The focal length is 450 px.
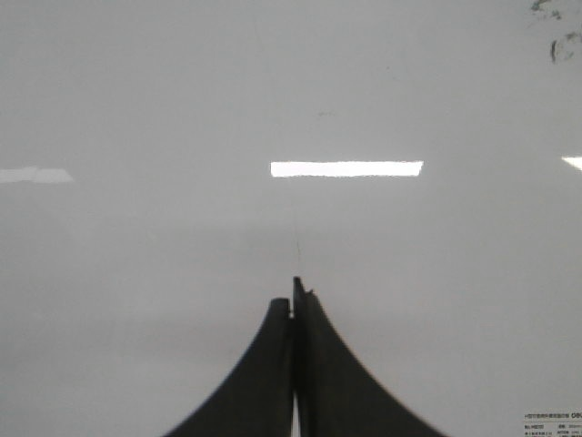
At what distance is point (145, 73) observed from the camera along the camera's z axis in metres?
0.320

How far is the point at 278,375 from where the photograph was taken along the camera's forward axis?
7.8cm

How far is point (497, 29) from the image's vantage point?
310 millimetres

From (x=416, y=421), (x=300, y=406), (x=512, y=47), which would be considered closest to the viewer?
(x=416, y=421)

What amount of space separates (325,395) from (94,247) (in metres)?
0.292

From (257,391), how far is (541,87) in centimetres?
31.6

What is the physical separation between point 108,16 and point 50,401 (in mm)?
282

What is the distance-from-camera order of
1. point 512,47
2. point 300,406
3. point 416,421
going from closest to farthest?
point 416,421 → point 300,406 → point 512,47

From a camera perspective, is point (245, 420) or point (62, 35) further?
point (62, 35)

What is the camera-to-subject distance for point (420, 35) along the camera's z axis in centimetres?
31.2

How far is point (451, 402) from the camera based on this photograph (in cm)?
32.3

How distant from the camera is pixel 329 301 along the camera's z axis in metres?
0.318

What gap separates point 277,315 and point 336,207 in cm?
21.7

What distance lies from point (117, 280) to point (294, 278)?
0.417 feet

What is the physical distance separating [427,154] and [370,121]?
4.6 cm

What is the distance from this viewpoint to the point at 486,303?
1.042ft

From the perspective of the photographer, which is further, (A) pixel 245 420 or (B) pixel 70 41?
(B) pixel 70 41

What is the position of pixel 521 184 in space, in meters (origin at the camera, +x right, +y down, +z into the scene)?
(0.160, -0.016, 0.309)

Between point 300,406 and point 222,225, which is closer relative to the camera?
point 300,406

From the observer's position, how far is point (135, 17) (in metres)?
0.320

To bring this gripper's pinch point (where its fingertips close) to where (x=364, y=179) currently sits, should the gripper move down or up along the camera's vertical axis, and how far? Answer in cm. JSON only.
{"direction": "up", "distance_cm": 5.2}

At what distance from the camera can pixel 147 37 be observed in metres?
0.320

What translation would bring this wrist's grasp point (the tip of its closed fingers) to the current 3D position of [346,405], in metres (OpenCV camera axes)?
(0.006, -0.002, -0.048)

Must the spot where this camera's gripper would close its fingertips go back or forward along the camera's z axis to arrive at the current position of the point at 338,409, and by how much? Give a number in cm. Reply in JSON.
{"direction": "back", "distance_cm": 5.0}

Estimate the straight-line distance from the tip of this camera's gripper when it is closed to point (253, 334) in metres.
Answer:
0.217

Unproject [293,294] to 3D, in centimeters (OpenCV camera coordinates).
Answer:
(0.4, 6.1, 31.5)

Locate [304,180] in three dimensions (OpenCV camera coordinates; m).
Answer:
(0.011, -0.019, 0.314)
